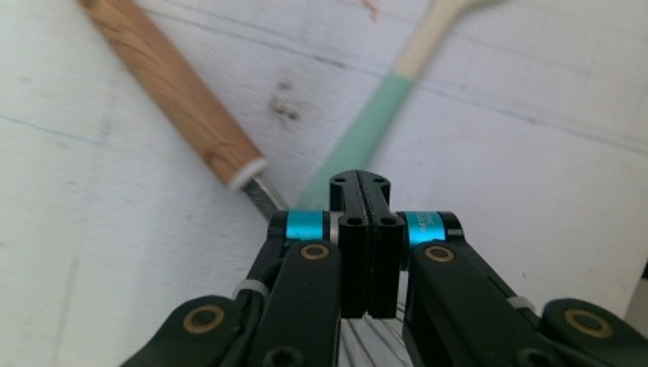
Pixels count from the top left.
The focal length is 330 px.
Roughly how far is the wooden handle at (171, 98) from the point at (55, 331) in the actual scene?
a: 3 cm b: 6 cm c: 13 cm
c
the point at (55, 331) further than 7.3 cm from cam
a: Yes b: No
a
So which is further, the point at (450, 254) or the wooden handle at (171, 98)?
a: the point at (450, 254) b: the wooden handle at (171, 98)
b
